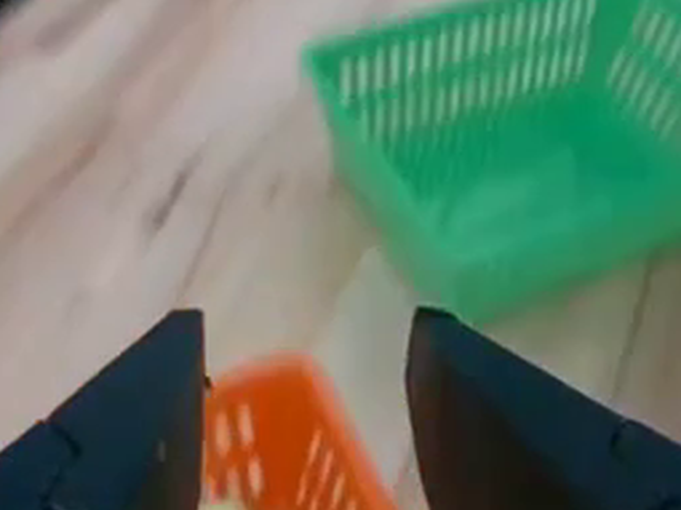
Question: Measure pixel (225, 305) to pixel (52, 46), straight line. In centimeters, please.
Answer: Just about 17.9 cm.

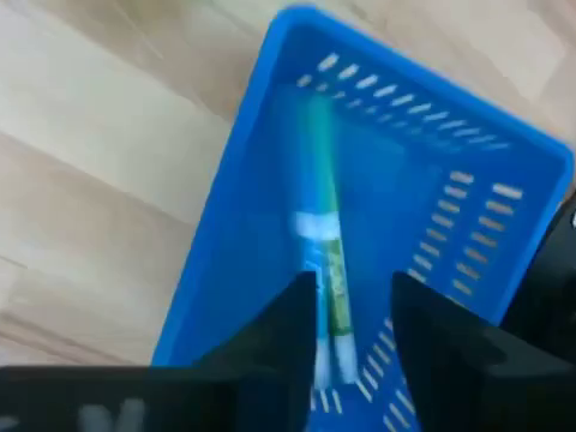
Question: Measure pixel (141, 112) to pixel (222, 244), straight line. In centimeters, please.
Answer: Just about 6.1 cm.

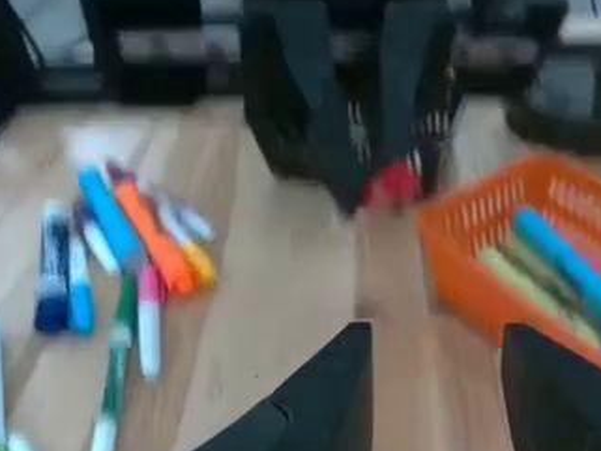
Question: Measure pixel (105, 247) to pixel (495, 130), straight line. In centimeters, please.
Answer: Just about 32.1 cm.

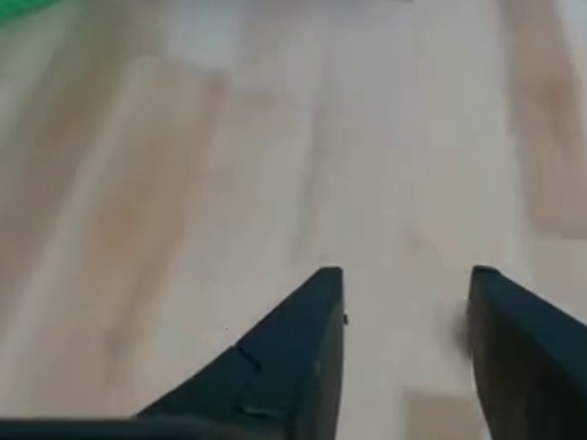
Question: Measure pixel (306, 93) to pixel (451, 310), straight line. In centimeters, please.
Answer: Just about 12.3 cm.

